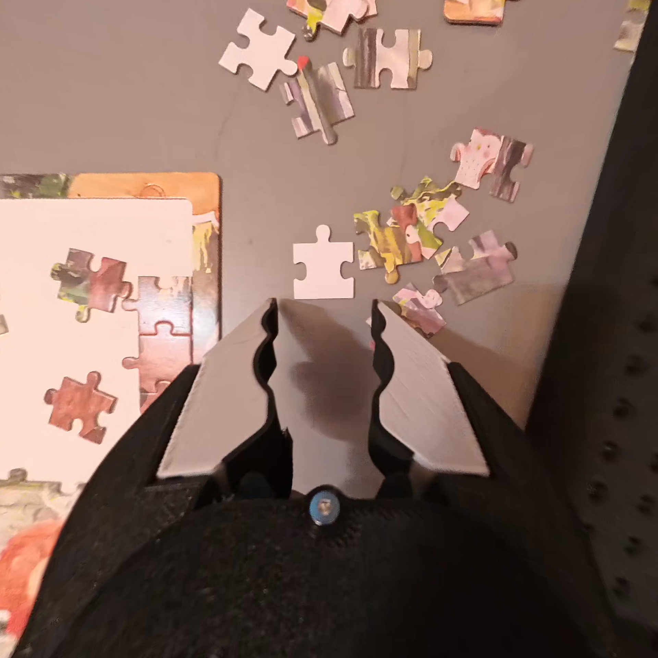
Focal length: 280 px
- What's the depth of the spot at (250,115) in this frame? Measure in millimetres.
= 157
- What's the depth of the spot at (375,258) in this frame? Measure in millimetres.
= 155
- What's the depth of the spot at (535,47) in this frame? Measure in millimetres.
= 148
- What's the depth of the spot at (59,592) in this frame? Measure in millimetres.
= 44
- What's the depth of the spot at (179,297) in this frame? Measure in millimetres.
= 161
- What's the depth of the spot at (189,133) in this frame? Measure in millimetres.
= 159
